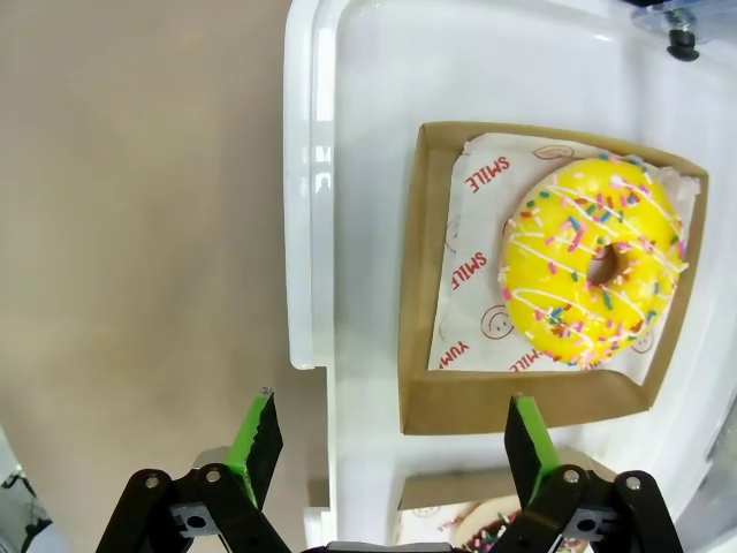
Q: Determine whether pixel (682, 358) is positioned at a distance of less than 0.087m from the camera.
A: No
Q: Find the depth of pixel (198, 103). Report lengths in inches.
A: 6.2in
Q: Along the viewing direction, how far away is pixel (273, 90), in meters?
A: 0.159m
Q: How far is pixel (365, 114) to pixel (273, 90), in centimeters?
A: 4.1cm
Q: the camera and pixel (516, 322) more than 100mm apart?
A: Yes
